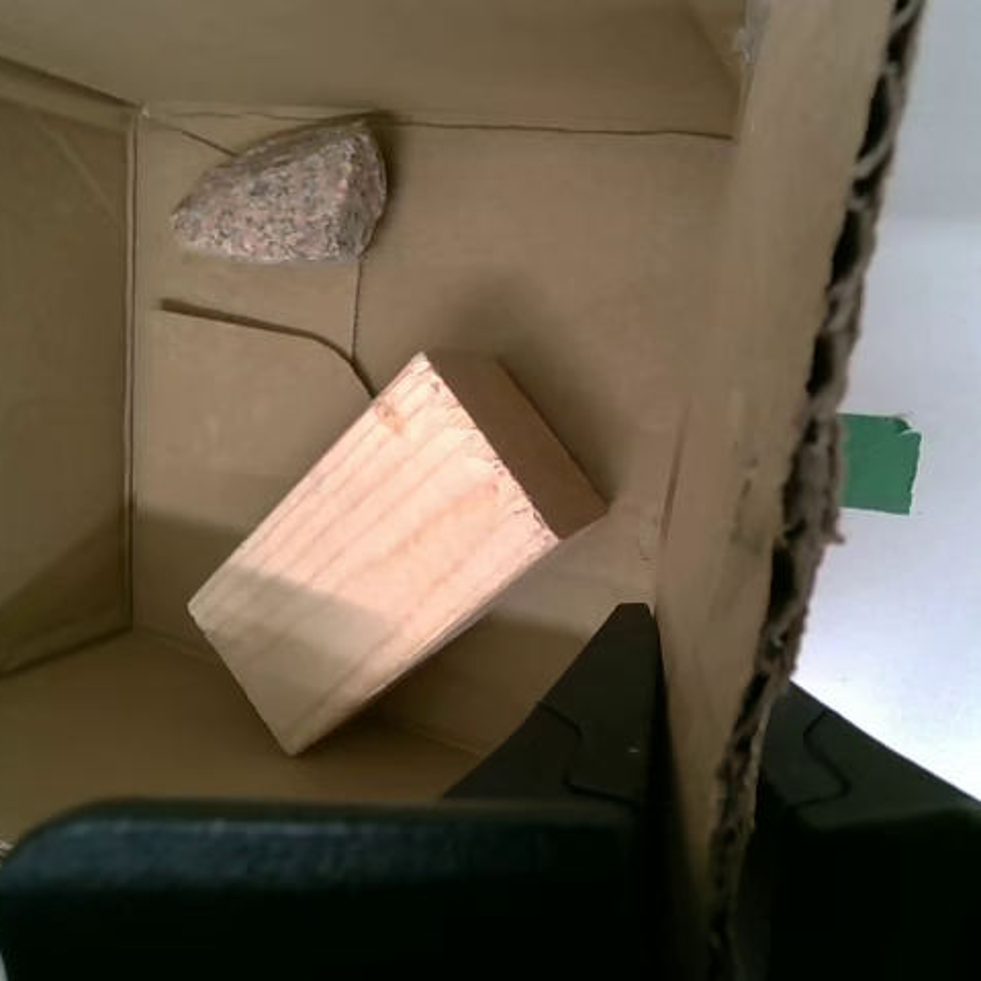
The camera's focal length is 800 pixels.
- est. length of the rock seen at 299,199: 6.7 cm
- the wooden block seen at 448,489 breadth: 6.1 cm
